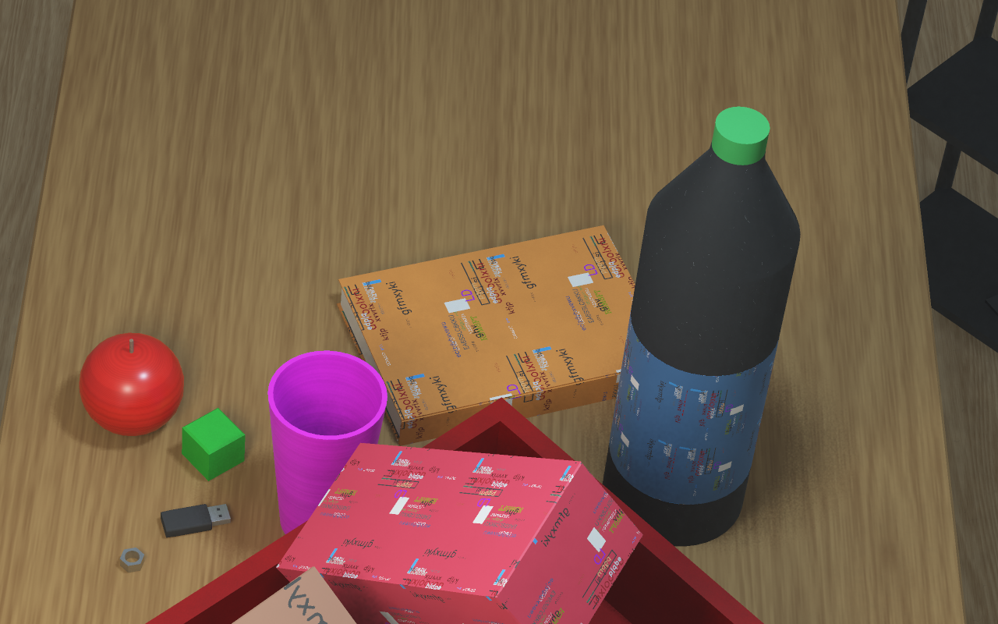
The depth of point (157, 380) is 6 ft.
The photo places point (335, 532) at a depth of 6 ft.
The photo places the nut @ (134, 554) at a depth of 6 ft.
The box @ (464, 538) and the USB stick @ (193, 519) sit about 1 ft from each other.
